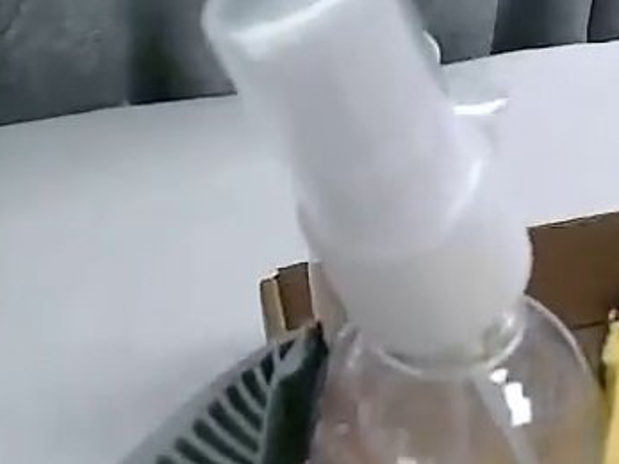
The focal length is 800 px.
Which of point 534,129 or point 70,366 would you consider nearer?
point 70,366

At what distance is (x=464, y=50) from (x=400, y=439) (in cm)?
38.7

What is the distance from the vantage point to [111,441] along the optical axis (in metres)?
0.270

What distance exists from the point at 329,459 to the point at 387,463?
0.034 ft

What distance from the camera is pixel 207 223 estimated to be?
362 millimetres

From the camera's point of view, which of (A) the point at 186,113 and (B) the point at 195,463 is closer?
(B) the point at 195,463

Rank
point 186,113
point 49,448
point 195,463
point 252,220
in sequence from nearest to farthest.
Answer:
point 195,463, point 49,448, point 252,220, point 186,113

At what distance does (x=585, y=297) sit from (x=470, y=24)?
223mm

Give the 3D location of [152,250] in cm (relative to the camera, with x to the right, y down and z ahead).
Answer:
(-6.5, 0.8, 34.9)

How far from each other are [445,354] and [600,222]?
0.605 ft

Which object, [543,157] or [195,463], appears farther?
[543,157]

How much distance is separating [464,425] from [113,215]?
0.941 feet

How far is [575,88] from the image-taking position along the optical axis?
45.1cm

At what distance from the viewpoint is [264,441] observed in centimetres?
10.4

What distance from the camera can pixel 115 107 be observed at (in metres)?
0.447

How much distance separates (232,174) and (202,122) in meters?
0.056

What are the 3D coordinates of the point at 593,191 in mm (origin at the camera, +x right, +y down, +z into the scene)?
(133, -19, 367)

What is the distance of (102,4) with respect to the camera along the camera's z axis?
41.1 cm

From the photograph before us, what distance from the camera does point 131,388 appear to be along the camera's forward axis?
0.943ft

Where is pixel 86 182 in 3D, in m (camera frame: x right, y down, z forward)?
(-0.103, -0.023, 0.392)

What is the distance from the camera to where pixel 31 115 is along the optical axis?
44.2 cm

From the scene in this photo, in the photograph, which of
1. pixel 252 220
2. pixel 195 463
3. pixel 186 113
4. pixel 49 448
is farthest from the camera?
pixel 186 113

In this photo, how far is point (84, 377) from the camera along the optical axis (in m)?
0.293
